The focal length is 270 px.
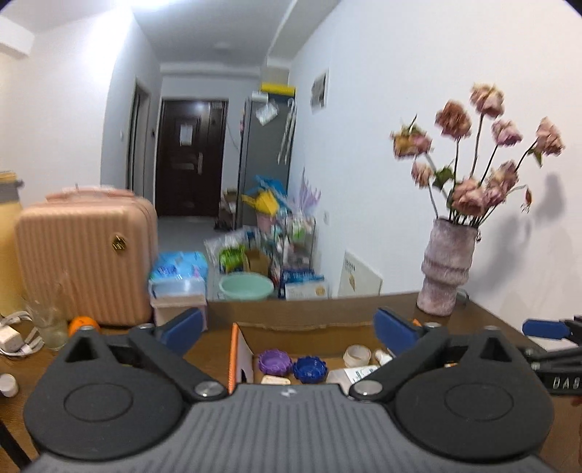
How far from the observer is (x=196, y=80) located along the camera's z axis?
12.608ft

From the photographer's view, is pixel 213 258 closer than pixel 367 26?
No

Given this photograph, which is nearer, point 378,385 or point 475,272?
point 378,385

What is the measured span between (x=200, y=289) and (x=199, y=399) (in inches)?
16.40

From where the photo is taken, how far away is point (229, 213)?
397.8 centimetres

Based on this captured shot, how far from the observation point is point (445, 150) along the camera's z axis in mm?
835

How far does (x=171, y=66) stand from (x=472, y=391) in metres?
4.93

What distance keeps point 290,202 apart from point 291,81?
164.9 cm

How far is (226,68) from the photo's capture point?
12.174 feet

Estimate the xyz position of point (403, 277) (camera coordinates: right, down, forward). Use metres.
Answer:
(0.494, 0.150, 1.109)

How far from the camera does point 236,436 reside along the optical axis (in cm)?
4.3

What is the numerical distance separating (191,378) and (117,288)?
1.453ft

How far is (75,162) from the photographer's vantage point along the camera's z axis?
1931 millimetres

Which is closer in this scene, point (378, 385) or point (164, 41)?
point (378, 385)

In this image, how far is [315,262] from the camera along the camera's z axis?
2.15 meters

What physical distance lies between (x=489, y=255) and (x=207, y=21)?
337.2cm

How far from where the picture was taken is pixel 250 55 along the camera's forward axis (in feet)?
10.78

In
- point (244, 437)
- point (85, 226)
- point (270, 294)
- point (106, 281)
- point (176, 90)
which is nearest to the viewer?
point (244, 437)

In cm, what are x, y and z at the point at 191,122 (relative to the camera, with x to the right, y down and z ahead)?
(-166.8, -203.4, 408.9)

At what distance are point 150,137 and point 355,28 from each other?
3500 mm

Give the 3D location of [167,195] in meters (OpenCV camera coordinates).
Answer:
(-2.117, -0.819, 4.316)

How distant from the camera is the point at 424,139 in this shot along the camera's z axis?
0.39m

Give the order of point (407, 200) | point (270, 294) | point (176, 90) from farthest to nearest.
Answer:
point (176, 90), point (270, 294), point (407, 200)
